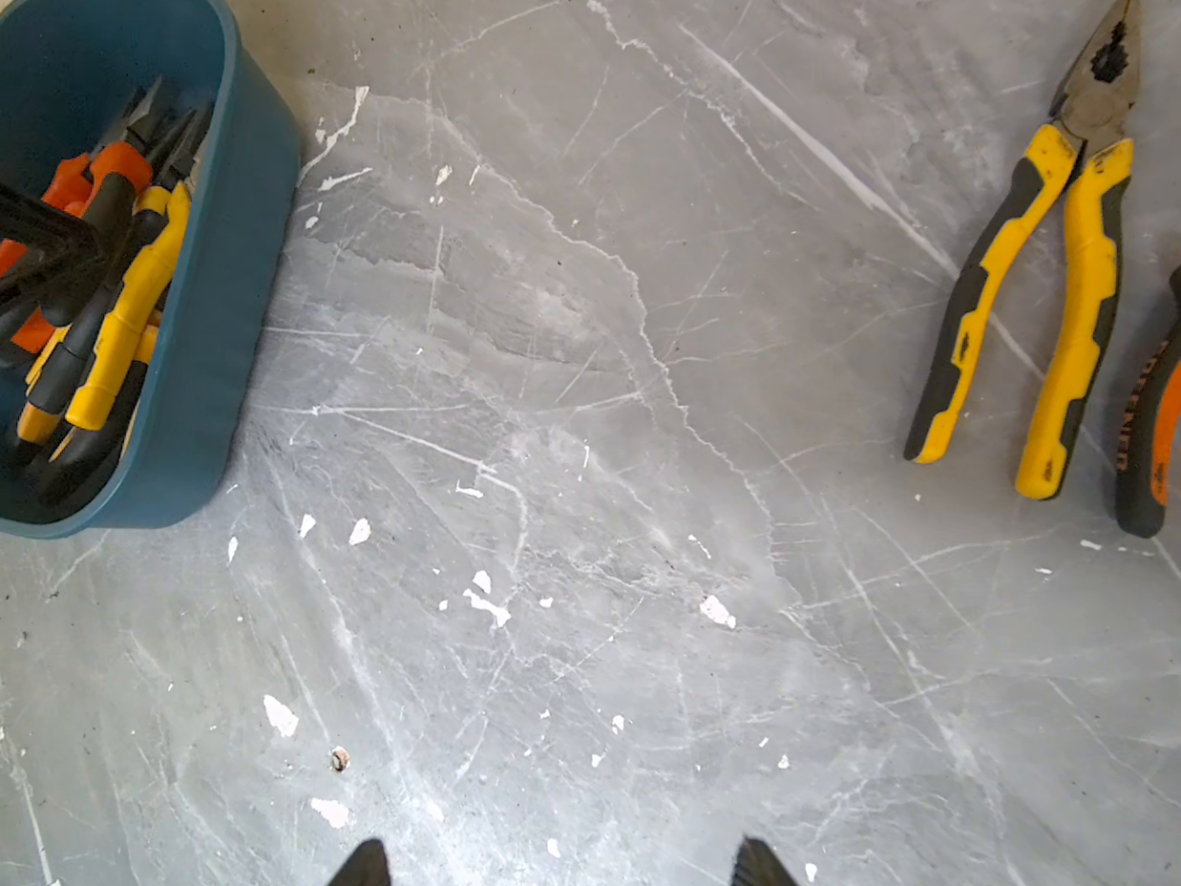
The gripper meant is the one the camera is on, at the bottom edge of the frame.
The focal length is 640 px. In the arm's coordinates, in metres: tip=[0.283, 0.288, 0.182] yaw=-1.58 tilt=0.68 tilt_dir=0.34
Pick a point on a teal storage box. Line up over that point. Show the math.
Teal storage box: at (247, 251)
Spot straight below the gripper: (663, 718)
Gap right in the picture ≈ -0.183 m
Gap up in the picture ≈ 0.193 m
Picture right, in the arm's axes = (cos(yaw), sin(yaw)) = (cos(-1.58), sin(-1.58)) = (-0.009, -1.000)
Picture up, in the arm's axes = (-sin(yaw), cos(yaw)) = (1.000, -0.009)
Move = gap right · picture right + gap up · picture up = -0.183 · (-0.009, -1.000) + 0.193 · (1.000, -0.009) = (0.195, 0.181) m
Target = tip + move = (0.283, 0.288) + (0.195, 0.181) = (0.478, 0.469) m
Distance to move = √(0.195² + 0.181²) = 0.266 m
Lined up already (within 0.02 m)? 0.266 ≥ 0.02, so no
